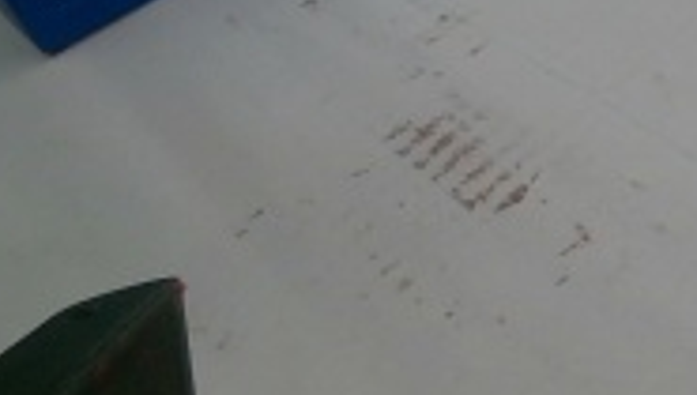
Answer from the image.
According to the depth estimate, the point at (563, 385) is 31 cm from the camera.
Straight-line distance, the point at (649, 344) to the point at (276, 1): 34 cm.
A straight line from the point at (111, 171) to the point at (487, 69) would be 22 cm long.
